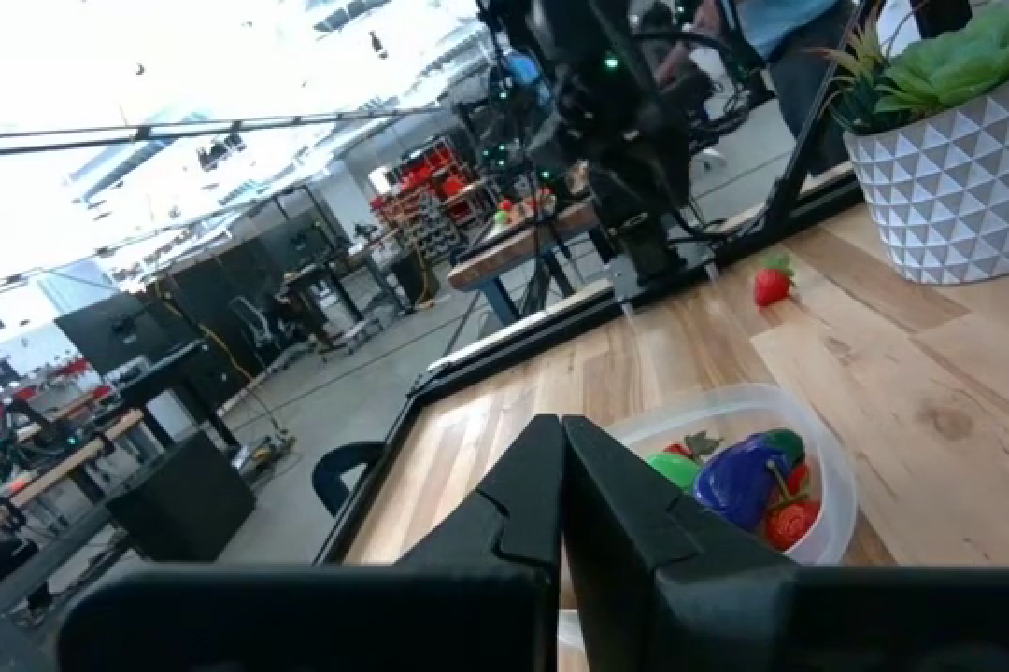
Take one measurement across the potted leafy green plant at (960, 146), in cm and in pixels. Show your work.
True size ≈ 17.6 cm
Edges: (937, 38), (989, 277)
Size in the image = √((989 − 937)² + (277 − 38)²) = 245 px
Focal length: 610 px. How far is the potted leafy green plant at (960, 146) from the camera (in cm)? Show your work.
Depth = focal length × true size / size in the image = 610 × 17.6 / 245 = 43.8 cm
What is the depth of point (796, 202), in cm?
74.3
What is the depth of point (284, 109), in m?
5.445
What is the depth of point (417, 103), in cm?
568.0
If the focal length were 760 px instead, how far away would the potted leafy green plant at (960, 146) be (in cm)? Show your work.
Depth = focal length × true size / size in the image = 760 × 17.6 / 245 = 54.6 cm
